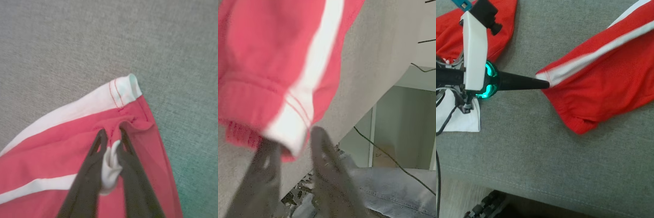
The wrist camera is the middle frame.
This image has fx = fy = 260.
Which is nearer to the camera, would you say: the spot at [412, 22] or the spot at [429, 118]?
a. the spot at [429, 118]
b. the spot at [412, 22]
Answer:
b.
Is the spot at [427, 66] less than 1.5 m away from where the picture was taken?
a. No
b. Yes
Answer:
b.
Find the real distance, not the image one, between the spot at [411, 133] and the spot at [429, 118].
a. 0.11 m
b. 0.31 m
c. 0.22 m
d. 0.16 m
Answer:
d.
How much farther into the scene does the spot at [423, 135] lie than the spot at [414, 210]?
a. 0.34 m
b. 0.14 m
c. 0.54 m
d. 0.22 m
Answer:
a.
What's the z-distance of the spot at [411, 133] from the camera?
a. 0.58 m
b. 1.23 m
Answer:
b.
